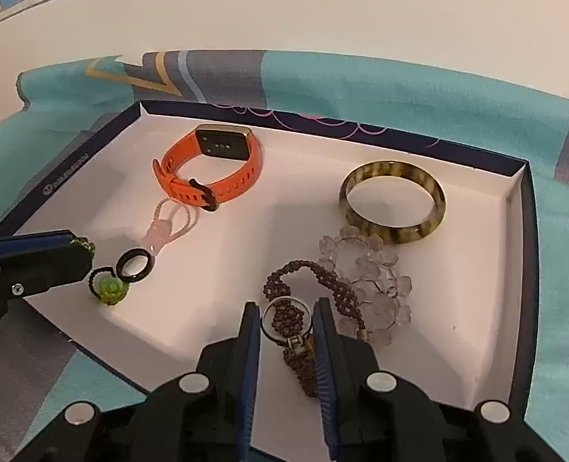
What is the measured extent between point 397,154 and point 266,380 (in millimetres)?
153

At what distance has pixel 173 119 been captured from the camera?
0.285 m

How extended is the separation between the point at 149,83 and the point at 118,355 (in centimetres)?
29.9

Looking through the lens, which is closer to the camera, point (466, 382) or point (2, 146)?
point (466, 382)

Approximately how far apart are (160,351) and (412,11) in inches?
10.89

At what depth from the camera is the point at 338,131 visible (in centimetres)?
23.1

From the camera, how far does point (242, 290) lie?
0.183m

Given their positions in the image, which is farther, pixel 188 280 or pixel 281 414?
pixel 188 280

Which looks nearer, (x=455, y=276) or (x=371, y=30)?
(x=455, y=276)

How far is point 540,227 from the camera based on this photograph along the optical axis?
0.184m

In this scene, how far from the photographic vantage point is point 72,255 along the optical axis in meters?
0.147

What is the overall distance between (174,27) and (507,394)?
0.386 meters

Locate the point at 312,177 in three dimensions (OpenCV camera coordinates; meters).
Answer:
(0.018, -0.034, 0.234)

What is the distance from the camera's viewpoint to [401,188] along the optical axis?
0.220 meters

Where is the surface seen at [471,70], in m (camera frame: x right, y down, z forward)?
(0.143, -0.122, 0.240)

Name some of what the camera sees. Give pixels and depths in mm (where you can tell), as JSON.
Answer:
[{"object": "clear bead bracelet", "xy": [372, 272]}, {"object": "silver ring", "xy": [284, 320]}, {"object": "green bead charm", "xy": [110, 289], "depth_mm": 181}, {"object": "maroon beaded bracelet", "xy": [312, 278]}]

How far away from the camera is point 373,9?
0.242 m

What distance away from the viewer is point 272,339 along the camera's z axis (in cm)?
16.3
